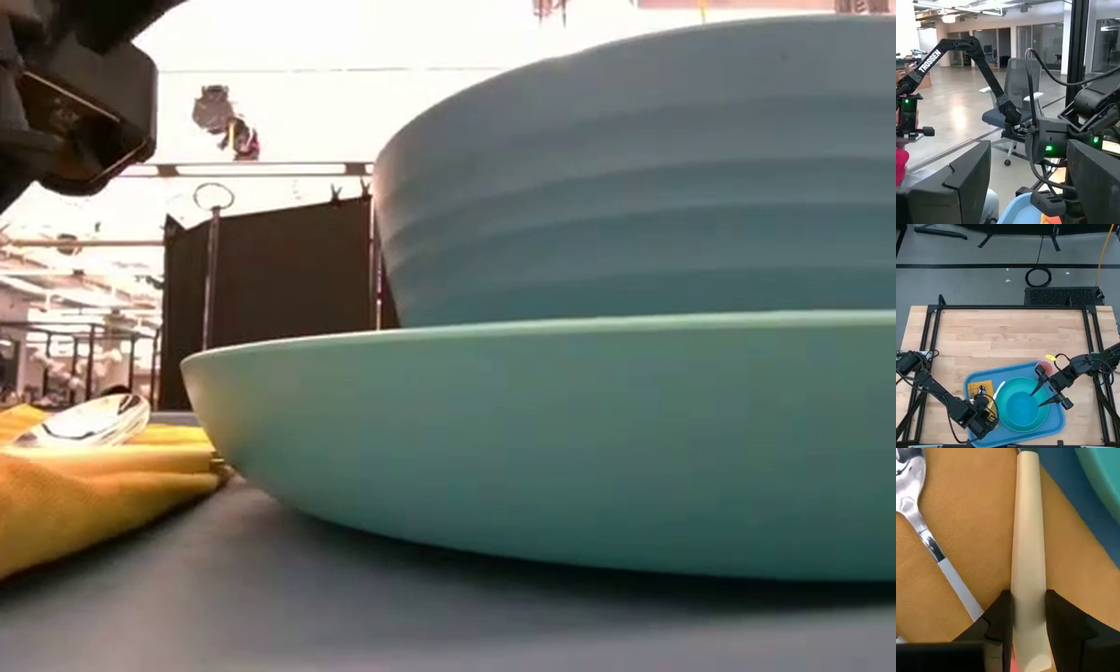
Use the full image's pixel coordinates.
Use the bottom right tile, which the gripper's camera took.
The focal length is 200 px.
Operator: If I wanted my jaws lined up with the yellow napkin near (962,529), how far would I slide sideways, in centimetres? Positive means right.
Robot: -3.2
